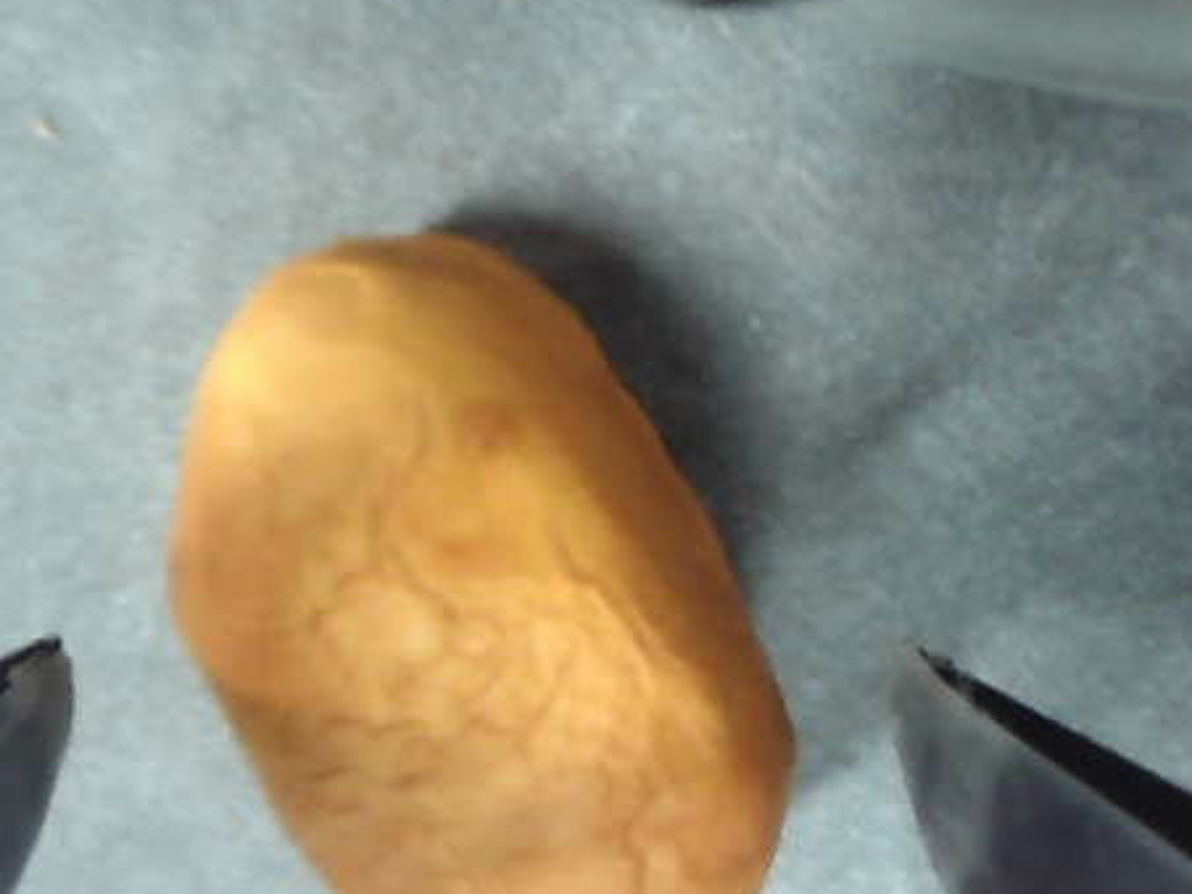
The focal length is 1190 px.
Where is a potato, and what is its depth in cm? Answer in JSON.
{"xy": [460, 602], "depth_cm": 11.8}
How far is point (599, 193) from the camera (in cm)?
15.4
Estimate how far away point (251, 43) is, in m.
0.155
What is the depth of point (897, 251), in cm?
15.2
